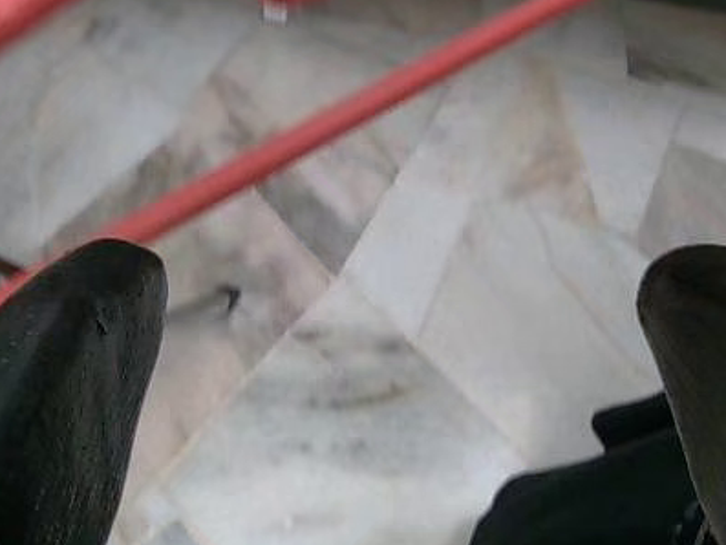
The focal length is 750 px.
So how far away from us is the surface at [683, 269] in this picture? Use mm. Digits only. 95
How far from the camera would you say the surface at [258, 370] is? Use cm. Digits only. 83.6
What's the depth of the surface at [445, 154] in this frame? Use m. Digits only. 0.982
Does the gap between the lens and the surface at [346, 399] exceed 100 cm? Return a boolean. false
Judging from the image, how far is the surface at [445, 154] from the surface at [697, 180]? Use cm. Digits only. 33.8
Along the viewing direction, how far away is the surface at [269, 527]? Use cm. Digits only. 76.3
